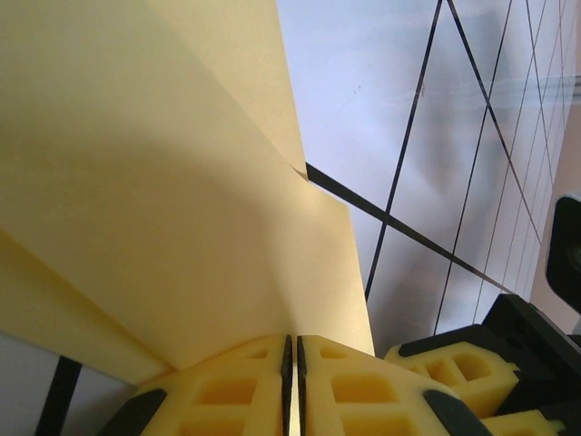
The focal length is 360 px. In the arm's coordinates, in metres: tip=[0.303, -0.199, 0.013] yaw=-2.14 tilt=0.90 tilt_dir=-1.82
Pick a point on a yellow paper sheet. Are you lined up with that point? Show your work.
Yellow paper sheet: at (146, 188)
Where the gripper would land, going straight down: (275, 342)
Error right in the image ≈ -0.034 m
Error up in the image ≈ 0.045 m
Image right, in the arm's axes = (cos(yaw), sin(yaw)) = (cos(-2.14), sin(-2.14)) = (-0.539, -0.842)
Image up, in the arm's axes = (-sin(yaw), cos(yaw)) = (0.842, -0.539)
Move = error right · image right + error up · image up = -0.034 · (-0.539, -0.842) + 0.045 · (0.842, -0.539) = (0.056, 0.004) m
Goal = tip + move = (0.303, -0.199) + (0.056, 0.004) = (0.359, -0.195) m
Distance to move = √(0.056² + 0.004²) = 0.056 m
Lined up (within 0.02 m)? 0.056 ≥ 0.02, so no
